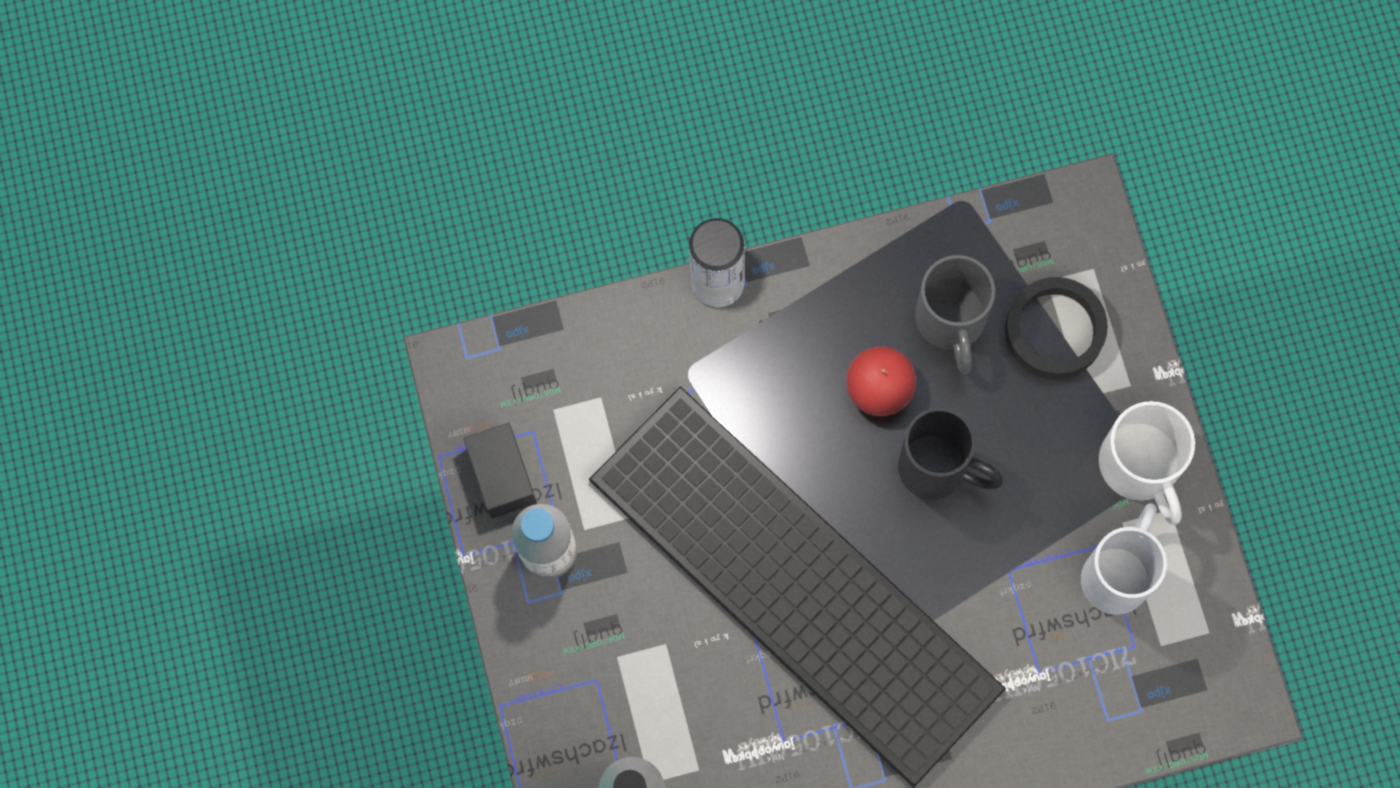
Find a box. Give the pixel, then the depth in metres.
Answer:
[500,470], 2.392 metres

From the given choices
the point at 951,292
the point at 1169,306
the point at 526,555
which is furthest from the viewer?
the point at 1169,306

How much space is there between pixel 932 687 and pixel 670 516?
30.2 centimetres

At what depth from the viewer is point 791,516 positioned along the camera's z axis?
2.404 m

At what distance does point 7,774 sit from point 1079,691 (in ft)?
5.244

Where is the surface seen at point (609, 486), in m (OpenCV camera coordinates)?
(-0.089, 0.091, 2.418)

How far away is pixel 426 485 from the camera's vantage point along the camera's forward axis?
3379mm

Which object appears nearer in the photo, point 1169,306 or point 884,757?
point 884,757

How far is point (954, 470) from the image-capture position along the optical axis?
2.318m

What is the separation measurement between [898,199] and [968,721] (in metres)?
1.256

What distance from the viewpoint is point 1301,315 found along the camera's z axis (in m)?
3.415

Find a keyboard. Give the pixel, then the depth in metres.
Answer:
(798, 586), 2.390 metres

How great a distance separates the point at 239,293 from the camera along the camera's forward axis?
11.321ft

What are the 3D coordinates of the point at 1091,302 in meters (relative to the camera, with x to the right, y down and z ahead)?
(0.387, -0.091, 2.443)

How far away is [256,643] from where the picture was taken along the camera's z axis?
3331 mm

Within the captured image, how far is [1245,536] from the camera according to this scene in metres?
3.342

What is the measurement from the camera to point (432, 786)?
129.13 inches

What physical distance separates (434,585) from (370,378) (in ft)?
1.003

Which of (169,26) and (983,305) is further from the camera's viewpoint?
(169,26)
